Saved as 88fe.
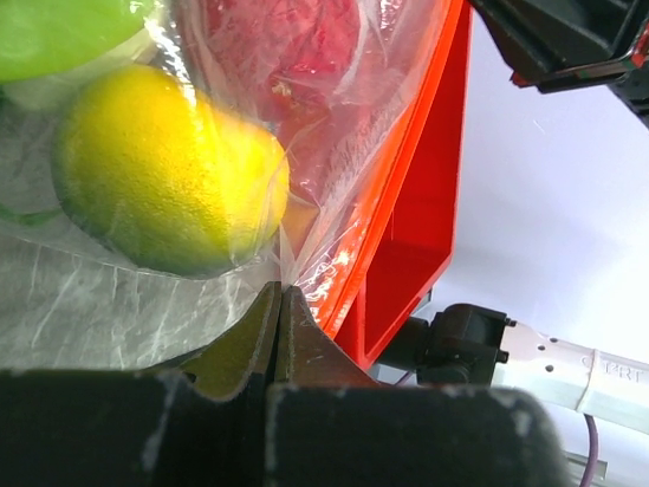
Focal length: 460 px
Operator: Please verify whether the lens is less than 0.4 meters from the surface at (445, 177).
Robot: No.
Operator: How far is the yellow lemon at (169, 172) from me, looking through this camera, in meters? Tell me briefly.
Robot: Estimated at 0.117 meters.
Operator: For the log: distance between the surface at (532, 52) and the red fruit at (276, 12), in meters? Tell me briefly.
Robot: About 0.148 meters apart.
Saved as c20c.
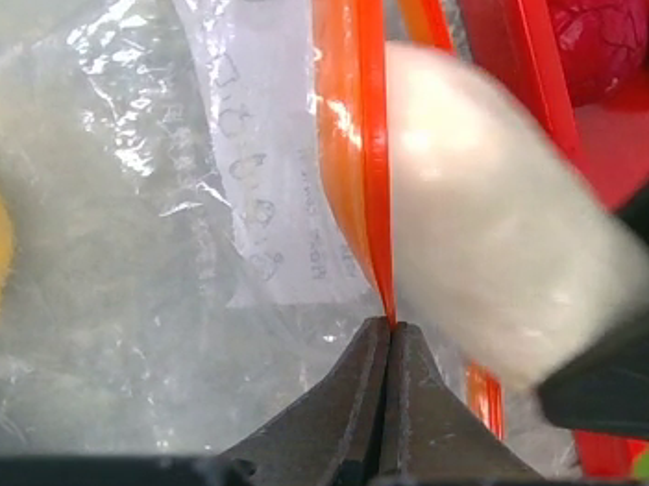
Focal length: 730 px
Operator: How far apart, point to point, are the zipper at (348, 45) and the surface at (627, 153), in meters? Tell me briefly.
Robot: The distance is about 0.294 meters.
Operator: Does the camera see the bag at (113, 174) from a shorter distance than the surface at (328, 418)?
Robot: No.
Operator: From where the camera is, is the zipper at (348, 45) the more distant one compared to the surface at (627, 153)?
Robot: No.
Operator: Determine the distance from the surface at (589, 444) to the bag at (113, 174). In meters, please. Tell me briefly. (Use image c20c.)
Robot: Roughly 0.263 meters in a straight line.
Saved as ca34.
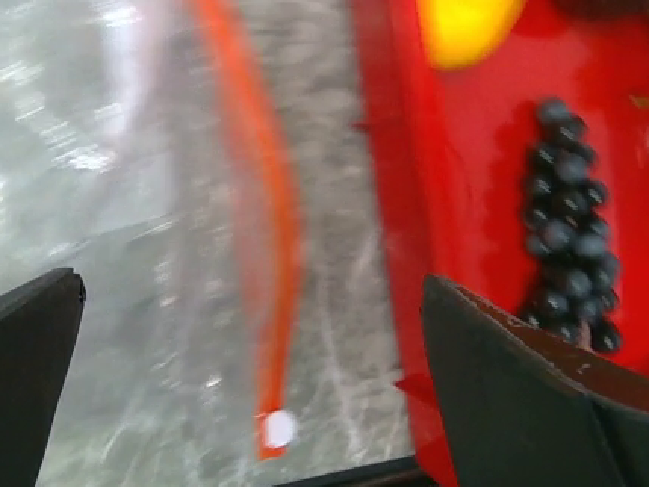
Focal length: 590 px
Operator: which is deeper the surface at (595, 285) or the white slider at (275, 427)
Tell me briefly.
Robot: The more distant is the surface at (595, 285).
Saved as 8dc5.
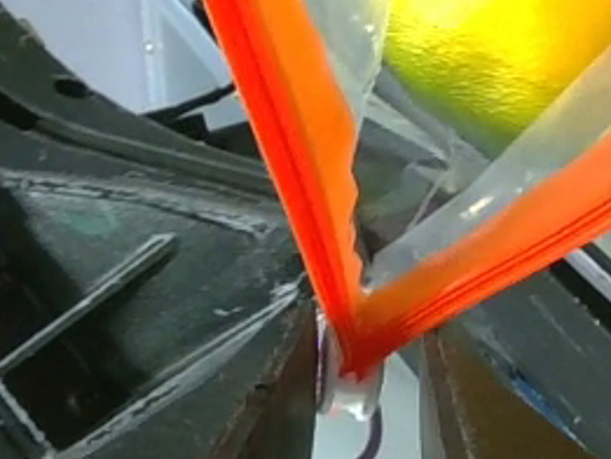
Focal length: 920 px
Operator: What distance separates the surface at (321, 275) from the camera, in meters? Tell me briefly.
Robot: 0.131 meters.
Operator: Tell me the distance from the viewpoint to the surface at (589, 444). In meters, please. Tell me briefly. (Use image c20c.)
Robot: 0.359 meters.
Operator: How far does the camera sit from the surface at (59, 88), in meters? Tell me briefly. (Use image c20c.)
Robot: Approximately 0.299 meters.
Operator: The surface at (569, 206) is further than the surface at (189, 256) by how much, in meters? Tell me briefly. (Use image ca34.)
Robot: By about 0.053 meters.
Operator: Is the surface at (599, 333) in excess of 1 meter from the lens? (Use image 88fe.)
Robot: No.
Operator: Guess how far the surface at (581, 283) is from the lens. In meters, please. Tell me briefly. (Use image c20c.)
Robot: 0.174 meters, roughly.
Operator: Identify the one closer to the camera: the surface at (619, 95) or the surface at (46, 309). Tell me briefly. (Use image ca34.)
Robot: The surface at (46, 309) is the nearer one.
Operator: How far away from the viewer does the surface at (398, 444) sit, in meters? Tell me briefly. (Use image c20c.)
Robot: I'd estimate 0.083 meters.
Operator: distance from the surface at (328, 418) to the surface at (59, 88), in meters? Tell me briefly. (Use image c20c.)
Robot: Looks like 0.245 meters.
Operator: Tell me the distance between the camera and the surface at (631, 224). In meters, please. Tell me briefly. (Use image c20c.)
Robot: Close to 0.207 meters.
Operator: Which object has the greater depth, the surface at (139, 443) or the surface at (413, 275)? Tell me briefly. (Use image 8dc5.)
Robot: The surface at (413, 275) lies farther out.
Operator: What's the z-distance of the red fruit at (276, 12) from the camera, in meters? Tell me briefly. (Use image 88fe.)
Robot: The depth is 0.150 meters.
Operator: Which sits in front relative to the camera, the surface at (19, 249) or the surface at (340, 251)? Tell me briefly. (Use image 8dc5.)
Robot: The surface at (340, 251) is closer.
